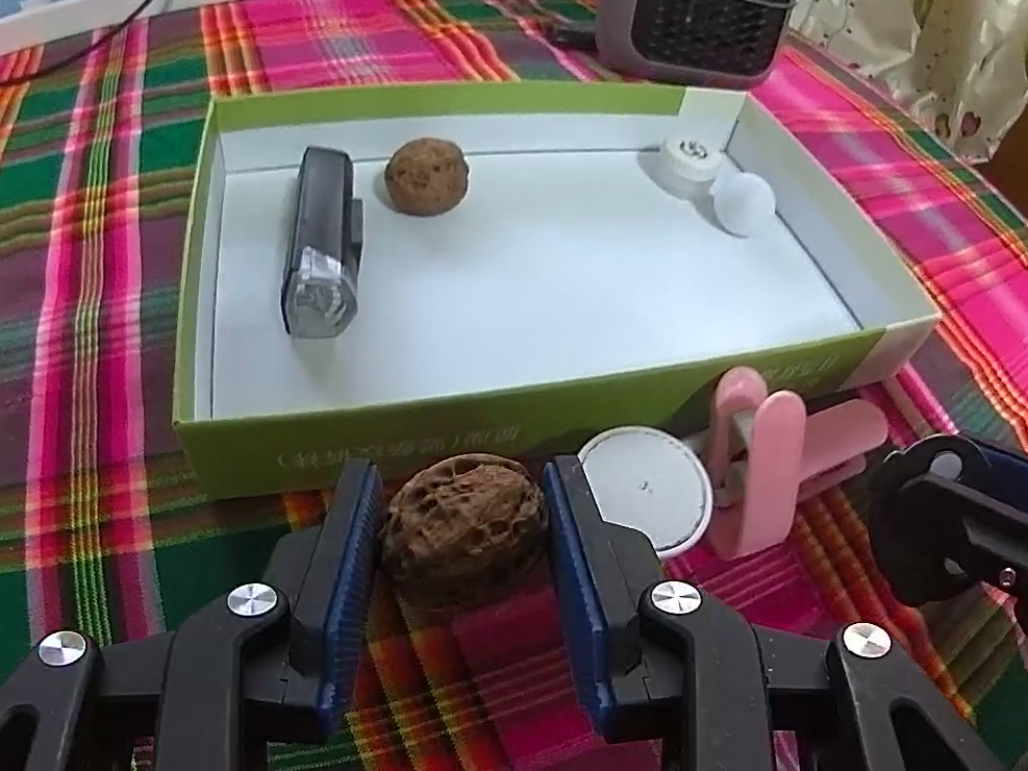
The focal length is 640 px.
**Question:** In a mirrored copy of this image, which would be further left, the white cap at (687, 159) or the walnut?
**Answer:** the white cap

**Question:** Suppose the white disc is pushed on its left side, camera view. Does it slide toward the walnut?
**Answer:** no

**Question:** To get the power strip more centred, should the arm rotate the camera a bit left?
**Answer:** yes

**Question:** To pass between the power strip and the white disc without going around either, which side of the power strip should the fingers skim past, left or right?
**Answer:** right

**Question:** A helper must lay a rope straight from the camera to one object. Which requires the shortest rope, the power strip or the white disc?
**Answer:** the white disc

